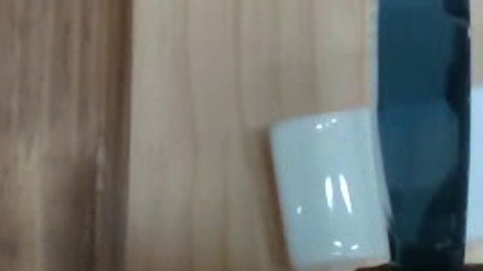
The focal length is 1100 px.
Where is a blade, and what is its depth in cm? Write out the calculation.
Location: (425, 24)
Opposite edges: (379, 63), (469, 63)
Apparent size = 469 − 379 = 90 px
Actual size ≈ 1.4 cm
Distance = focal length × actual size ÷ apparent size = 1100 × 1.4 ÷ 90 = 17.1 cm
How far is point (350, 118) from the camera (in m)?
0.321
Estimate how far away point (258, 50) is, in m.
0.349
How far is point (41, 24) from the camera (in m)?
0.243
